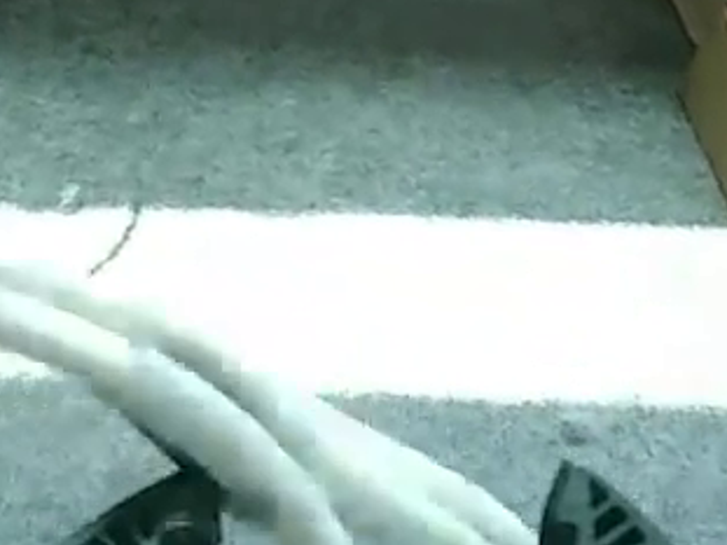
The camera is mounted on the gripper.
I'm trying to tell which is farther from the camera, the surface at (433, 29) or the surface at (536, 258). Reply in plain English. The surface at (433, 29) is more distant.
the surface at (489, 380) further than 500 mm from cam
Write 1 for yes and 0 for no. 0
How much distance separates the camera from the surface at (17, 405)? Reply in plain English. Approximately 326 mm.
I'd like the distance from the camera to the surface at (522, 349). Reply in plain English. About 386 mm from the camera.
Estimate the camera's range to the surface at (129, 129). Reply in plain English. Roughly 403 mm from the viewpoint.
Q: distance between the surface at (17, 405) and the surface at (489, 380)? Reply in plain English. 161 mm or so.
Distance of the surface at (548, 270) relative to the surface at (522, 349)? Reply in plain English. I'd say 40 mm.
